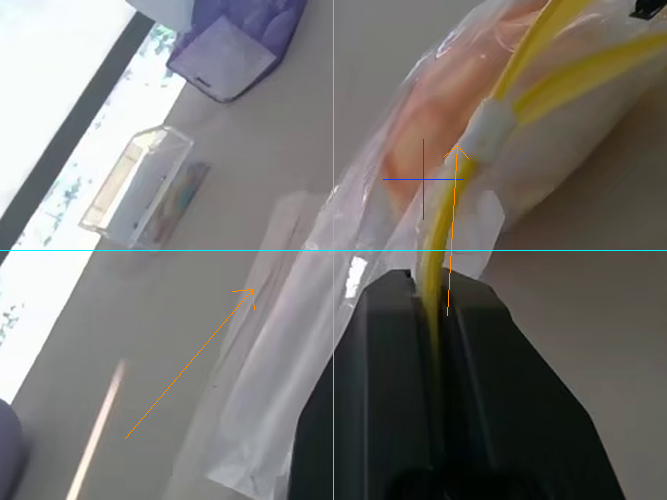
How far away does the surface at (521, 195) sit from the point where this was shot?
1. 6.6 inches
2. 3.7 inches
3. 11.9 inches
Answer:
1
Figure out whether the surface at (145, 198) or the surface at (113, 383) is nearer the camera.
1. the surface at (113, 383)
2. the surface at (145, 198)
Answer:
1
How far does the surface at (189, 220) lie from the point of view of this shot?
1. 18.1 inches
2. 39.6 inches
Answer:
1
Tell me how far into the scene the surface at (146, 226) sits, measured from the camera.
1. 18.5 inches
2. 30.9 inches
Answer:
1
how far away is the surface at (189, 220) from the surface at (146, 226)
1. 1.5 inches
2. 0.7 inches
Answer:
1
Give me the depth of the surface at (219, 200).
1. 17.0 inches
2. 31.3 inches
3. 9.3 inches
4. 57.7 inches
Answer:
1
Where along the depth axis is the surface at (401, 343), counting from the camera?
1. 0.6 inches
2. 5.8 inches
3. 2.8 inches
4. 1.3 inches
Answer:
3
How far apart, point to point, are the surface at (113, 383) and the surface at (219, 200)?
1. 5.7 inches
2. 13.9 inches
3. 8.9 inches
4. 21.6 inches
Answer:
1
